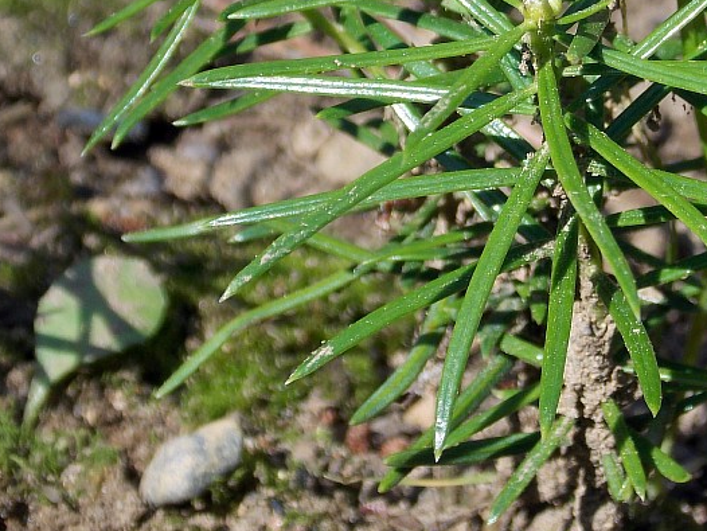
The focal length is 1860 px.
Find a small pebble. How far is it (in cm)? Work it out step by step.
Pixel: (192, 463)
Edges: (143, 498), (241, 430)
Span in pixels = sqrt((241 - 143)^2 + (498 - 430)^2) = 119 px
True span ≈ 1.4 cm
Distance from the camera = focal length * true span / span in pixels = 1860 * 1.4 / 119 = 21.9 cm
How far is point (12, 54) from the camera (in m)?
0.27
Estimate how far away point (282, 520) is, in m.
0.22
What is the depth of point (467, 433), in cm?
19.1
